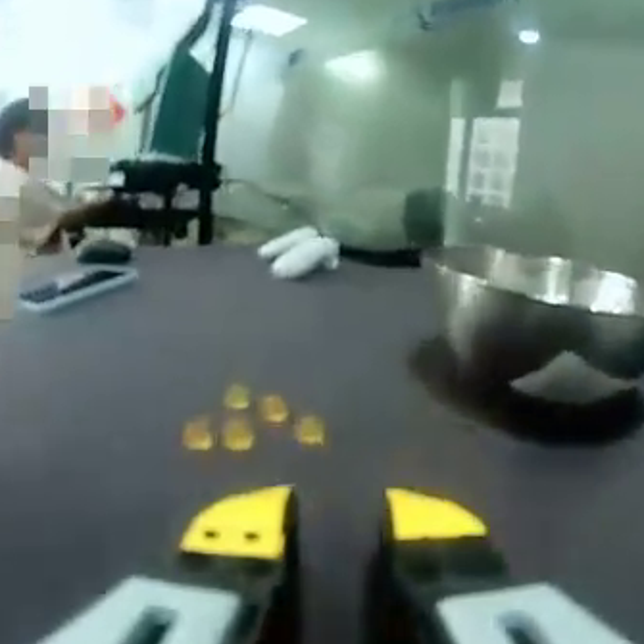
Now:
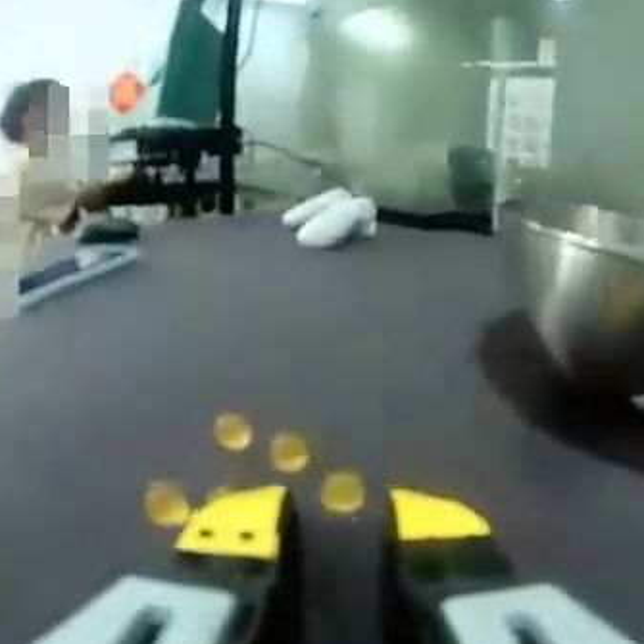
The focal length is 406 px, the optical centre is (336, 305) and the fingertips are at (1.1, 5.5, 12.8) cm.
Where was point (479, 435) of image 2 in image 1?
[415, 430]
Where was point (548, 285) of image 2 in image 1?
[454, 315]
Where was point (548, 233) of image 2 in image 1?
[454, 275]
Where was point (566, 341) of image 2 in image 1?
[472, 354]
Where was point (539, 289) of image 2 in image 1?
[448, 317]
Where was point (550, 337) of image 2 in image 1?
[460, 352]
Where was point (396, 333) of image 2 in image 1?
[349, 347]
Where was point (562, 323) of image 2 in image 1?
[469, 342]
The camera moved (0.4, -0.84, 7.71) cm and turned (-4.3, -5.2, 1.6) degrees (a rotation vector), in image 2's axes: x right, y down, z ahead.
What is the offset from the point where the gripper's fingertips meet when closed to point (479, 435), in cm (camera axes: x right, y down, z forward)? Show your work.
Match in image 1: (415, 430)
Lens distortion: too large to triangulate
Depth by eye ≈ 16.1 cm
Right of the camera ≈ 6.2 cm
Down from the camera ≈ 5.6 cm
Offset = (right, down, depth) − fingertips = (6.2, 5.6, 16.1) − (1.1, 5.5, 12.8) = (5.1, 0.1, 3.3) cm
Between the fingers? no
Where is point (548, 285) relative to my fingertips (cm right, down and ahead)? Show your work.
Match in image 1: (454, 315)
Lens distortion: too large to triangulate
Depth by eye ≈ 14.7 cm
Right of the camera ≈ 8.5 cm
Down from the camera ≈ -0.8 cm
Offset = (right, down, depth) − fingertips = (8.5, -0.8, 14.7) − (1.1, 5.5, 12.8) = (7.4, -6.3, 1.9) cm
Between the fingers? no
